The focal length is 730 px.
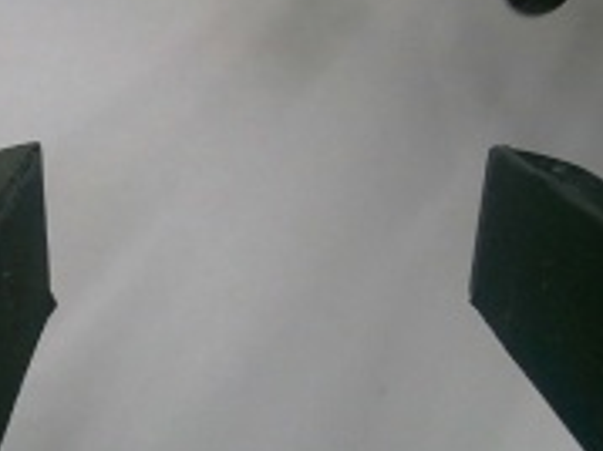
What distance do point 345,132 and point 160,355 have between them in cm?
9.4

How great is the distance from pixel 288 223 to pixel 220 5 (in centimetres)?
7.5

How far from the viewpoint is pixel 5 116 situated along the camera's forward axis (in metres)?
0.177

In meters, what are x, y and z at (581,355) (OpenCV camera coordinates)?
(0.032, 0.015, 0.092)

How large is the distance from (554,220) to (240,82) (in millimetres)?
137

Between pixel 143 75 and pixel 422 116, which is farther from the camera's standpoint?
pixel 422 116

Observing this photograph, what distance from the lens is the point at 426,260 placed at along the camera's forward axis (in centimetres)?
22.3

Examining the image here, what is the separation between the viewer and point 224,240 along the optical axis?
193 millimetres

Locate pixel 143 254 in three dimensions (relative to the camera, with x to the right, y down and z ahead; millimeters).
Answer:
(-40, 7, 180)

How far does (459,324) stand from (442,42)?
0.105 metres

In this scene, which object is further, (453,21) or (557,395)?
(453,21)

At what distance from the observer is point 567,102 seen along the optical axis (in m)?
0.285

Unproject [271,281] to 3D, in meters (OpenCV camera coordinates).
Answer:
(-0.009, 0.014, 0.195)

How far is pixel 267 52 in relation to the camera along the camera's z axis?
22.7 centimetres

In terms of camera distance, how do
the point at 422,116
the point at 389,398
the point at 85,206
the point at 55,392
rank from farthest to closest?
the point at 422,116 > the point at 389,398 > the point at 85,206 > the point at 55,392

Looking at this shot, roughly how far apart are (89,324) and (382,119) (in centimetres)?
11.8

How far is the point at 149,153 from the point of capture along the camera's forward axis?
7.58 inches

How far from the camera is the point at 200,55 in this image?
0.702 feet

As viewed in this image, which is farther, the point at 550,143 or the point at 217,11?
the point at 550,143

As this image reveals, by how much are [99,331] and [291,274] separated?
0.055 meters

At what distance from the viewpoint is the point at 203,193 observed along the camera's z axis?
7.70 inches

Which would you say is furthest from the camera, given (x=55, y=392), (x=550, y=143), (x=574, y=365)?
(x=550, y=143)

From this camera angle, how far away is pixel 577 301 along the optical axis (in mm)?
92
